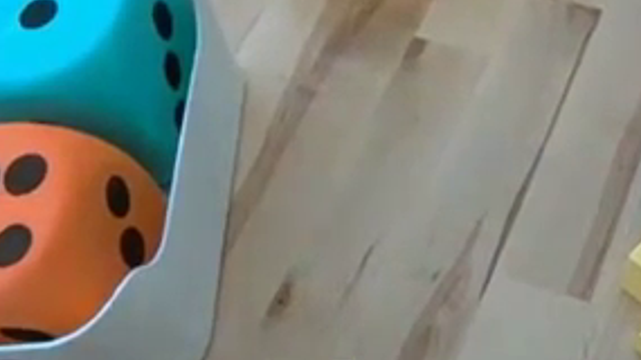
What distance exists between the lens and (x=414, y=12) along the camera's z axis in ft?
1.30

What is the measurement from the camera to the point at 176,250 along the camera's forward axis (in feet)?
0.98

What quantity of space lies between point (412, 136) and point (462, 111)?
2.7 centimetres

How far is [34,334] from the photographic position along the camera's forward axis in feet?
0.91

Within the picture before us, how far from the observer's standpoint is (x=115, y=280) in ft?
0.97

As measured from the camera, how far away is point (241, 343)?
325mm

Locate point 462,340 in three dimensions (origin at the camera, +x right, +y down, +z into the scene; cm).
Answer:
(5.9, 6.7, 29.5)

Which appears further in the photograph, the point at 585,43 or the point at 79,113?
the point at 585,43

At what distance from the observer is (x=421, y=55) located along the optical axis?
0.38m

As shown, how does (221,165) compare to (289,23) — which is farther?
(289,23)

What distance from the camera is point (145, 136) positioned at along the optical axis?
13.10 inches

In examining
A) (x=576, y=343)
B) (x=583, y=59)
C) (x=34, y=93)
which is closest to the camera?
(x=576, y=343)

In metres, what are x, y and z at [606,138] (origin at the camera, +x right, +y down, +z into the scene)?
(0.132, -0.020, 0.323)

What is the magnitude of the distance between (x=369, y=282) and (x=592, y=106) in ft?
0.44

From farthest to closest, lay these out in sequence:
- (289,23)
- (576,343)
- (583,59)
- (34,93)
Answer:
1. (289,23)
2. (583,59)
3. (34,93)
4. (576,343)

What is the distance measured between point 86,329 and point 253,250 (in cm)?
10.2

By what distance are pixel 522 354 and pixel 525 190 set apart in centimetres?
7.8

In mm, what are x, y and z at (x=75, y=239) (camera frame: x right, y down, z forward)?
(-84, 22, 281)

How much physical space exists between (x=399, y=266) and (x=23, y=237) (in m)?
0.14

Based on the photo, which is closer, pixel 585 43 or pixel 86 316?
pixel 86 316

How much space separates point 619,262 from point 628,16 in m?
0.14

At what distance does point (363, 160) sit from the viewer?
356 millimetres

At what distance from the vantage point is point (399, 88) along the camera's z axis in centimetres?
37.2
